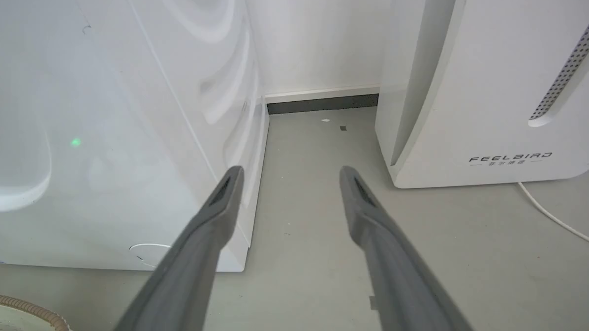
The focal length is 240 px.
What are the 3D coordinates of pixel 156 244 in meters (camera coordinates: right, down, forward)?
(-0.202, 0.116, 0.346)

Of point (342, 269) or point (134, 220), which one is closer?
point (134, 220)

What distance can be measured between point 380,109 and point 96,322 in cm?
70.6

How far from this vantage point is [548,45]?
282 mm

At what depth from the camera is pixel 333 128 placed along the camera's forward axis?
2.334ft

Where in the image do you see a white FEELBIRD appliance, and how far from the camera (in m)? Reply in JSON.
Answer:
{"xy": [464, 82], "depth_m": 0.325}

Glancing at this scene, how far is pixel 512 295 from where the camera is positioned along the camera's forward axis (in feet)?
1.24

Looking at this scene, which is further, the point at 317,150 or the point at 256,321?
the point at 317,150

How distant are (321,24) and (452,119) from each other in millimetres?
395

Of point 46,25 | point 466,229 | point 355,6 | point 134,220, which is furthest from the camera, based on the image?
point 355,6

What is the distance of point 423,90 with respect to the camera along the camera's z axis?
1.242 ft

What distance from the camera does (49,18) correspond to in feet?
0.43

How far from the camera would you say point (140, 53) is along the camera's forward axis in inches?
7.16

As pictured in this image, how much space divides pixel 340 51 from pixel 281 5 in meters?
0.19

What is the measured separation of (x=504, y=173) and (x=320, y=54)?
1.619 ft

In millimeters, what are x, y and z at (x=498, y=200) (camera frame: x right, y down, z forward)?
(412, 71, 491)

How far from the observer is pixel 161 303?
0.176ft

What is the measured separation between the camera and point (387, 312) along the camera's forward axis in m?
0.07
